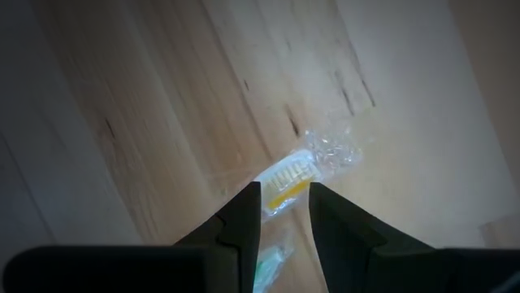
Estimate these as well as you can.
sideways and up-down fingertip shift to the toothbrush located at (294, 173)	0.5 centimeters to the right, 0.1 centimeters up
